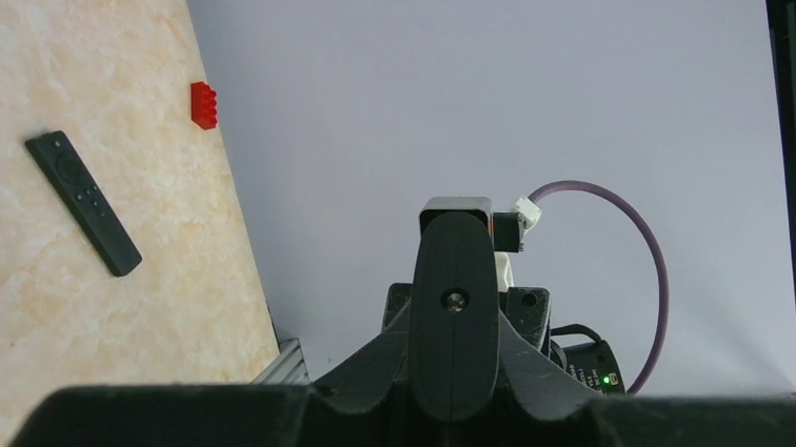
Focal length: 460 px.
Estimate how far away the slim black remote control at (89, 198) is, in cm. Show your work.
Physical span ≈ 3.3 cm
Opposite edges: (71, 211), (100, 191)
Apparent span = √((100 − 71)² + (211 − 191)²) = 35 px
Depth = focal length × physical span / apparent span = 460 × 3.3 / 35 = 43.4 cm
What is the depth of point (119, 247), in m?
0.48
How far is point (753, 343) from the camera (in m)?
0.85
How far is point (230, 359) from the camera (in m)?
0.66
